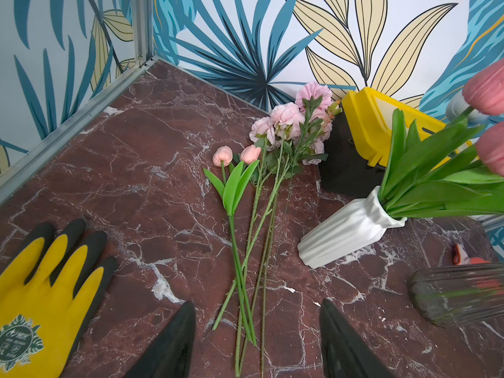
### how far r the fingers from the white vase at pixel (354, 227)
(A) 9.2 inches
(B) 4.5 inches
(A)

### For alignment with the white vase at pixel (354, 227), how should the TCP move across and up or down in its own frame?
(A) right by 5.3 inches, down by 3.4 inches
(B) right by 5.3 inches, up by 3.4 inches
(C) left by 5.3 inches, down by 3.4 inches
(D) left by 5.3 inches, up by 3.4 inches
(A)

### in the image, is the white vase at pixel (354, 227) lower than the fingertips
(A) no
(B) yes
(A)

